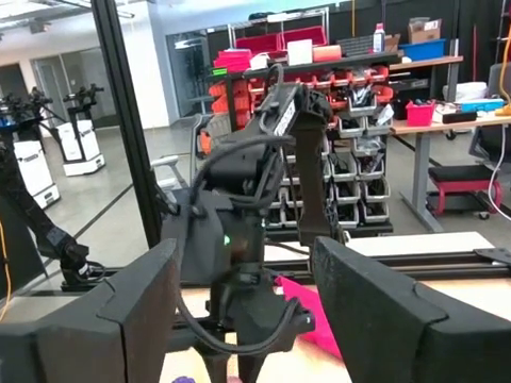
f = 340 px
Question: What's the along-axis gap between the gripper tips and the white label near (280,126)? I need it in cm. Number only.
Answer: 32.0

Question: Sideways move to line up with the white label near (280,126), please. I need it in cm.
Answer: right by 7.1

